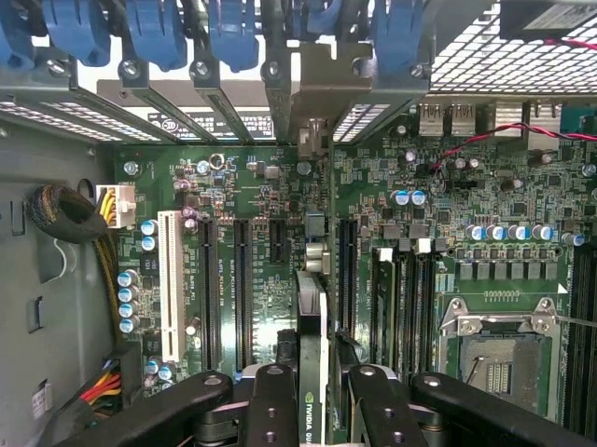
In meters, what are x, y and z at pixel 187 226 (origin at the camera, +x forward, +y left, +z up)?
(0.208, 0.062, 0.001)

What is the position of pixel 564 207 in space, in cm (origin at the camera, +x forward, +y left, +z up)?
(22.0, -16.2, 1.3)

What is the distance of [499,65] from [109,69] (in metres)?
0.14

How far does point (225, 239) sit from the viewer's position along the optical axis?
0.22 m

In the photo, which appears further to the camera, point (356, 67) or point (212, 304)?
point (212, 304)

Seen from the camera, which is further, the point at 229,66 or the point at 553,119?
the point at 553,119

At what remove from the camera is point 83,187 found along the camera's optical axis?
0.20 metres

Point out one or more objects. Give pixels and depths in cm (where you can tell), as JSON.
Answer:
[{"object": "gpu", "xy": [312, 317]}, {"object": "green motherboard", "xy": [261, 201], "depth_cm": 21.6}]

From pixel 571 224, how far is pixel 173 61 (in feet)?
0.78

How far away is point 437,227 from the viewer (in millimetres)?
219

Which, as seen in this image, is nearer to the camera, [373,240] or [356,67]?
[356,67]

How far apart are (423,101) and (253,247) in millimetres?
122

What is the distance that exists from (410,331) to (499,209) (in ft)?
0.30

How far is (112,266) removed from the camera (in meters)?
0.21

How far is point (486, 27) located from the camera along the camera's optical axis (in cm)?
10.6

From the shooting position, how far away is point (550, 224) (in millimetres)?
220

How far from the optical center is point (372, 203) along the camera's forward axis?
0.22 m

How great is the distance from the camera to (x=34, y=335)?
0.517 ft
